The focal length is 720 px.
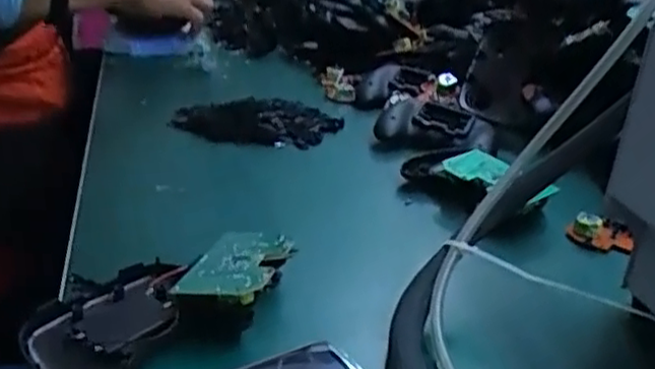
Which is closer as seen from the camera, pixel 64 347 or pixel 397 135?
pixel 64 347

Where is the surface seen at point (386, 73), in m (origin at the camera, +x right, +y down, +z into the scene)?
(0.074, -0.138, 0.899)

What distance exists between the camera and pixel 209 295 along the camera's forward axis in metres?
0.433

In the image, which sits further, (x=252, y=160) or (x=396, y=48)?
(x=396, y=48)

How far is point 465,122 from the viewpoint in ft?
2.472

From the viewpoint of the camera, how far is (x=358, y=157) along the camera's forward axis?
29.87 inches

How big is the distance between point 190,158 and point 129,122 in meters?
0.135

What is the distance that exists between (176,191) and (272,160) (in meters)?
0.175

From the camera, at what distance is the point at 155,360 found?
41.4 centimetres

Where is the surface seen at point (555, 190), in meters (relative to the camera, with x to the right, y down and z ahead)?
(0.195, 0.005, 0.613)

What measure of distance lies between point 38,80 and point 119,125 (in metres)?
0.179

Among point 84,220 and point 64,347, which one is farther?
point 84,220

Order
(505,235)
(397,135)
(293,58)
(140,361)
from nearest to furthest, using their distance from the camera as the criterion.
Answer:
(140,361), (505,235), (397,135), (293,58)

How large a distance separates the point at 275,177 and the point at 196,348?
0.404 metres

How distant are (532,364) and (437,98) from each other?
0.392 meters

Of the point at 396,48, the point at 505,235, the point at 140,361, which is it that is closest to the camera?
the point at 140,361

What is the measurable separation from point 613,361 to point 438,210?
0.198 m

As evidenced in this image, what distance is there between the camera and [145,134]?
88.3cm

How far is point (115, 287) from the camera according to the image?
456 millimetres

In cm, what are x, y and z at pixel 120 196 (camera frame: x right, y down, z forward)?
(-27.8, 1.6, 96.9)

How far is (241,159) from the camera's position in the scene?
0.787 metres

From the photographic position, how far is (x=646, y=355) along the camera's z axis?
50.6 cm

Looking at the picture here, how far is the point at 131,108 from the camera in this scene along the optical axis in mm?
878
